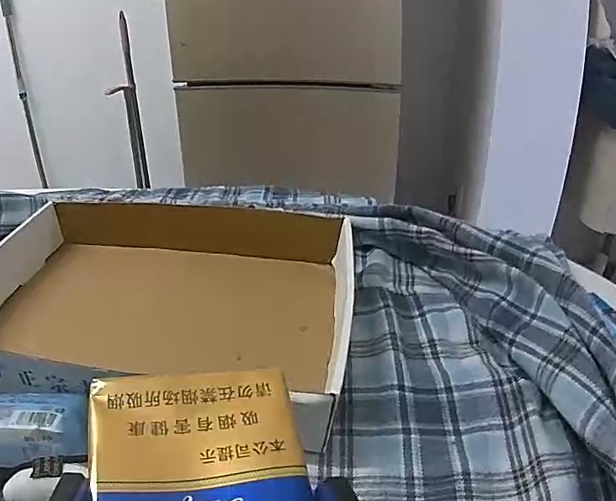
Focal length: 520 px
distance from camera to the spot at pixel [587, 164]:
1.3 metres
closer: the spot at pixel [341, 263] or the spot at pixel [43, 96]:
the spot at pixel [341, 263]
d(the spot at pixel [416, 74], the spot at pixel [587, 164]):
0.6 metres
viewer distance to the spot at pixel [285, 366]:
0.3 metres
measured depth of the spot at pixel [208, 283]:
0.4 metres
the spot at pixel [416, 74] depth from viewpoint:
1.6 metres
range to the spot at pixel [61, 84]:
1.6 metres
